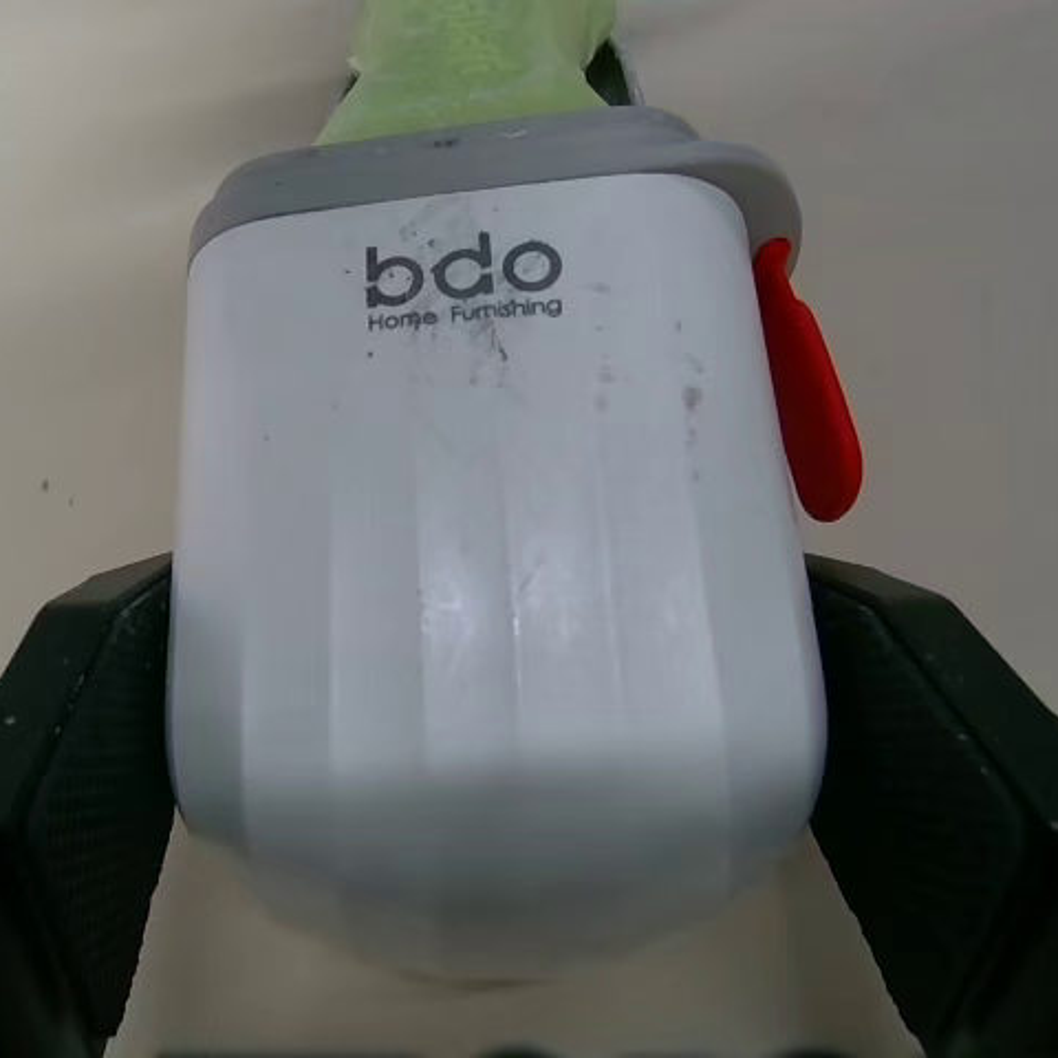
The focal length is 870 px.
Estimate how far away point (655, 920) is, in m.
0.07
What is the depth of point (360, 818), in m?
0.07
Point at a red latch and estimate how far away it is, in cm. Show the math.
Pixel: (818, 424)
Endpoints: (765, 245), (841, 514)
Apparent size = sqrt((841 - 765)^2 + (514 - 245)^2) = 280 px
Physical size: about 3.2 cm
Depth = focal length * physical size / apparent size = 870 * 3.2 / 280 = 9.9 cm
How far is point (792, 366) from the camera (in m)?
0.10
